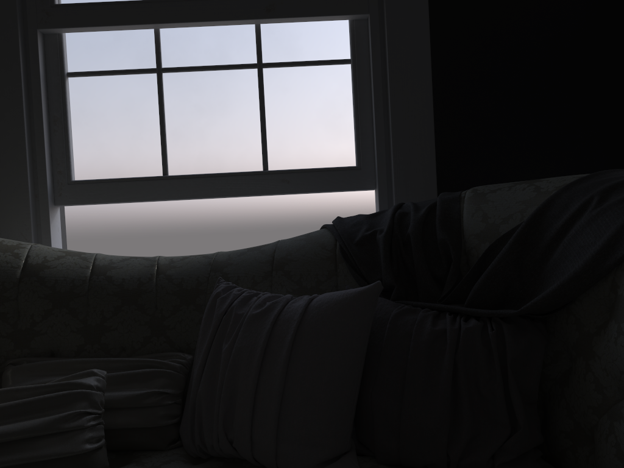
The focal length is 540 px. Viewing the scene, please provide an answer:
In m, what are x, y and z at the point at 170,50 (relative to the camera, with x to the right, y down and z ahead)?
(-0.60, -0.83, 2.30)

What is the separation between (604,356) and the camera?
1128 mm

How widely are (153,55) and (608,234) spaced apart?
6.24 ft

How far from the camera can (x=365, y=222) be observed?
5.71 ft

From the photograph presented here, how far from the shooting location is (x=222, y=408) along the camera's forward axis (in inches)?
51.7

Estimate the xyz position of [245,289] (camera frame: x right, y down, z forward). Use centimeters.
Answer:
(-19, 13, 155)

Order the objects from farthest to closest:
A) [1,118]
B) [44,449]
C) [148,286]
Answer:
[1,118] > [148,286] > [44,449]

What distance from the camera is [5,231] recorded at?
2.20 m

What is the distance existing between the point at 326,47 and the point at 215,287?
1.26 m

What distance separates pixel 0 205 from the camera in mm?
2194

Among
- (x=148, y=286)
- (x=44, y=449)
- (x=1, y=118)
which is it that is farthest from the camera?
(x=1, y=118)

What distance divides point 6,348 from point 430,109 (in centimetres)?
175

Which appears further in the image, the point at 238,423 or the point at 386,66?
the point at 386,66

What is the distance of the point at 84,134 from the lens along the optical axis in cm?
230

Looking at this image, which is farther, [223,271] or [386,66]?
[386,66]

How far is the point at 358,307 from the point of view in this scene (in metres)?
1.33

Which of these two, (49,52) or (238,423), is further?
(49,52)

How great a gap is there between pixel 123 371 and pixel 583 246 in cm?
125

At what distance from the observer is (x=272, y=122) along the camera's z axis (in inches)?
91.1

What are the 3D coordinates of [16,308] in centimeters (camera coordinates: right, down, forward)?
(-91, 20, 166)

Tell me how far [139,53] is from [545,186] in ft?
5.68

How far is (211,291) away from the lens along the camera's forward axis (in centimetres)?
170

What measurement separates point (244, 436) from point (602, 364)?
81 centimetres
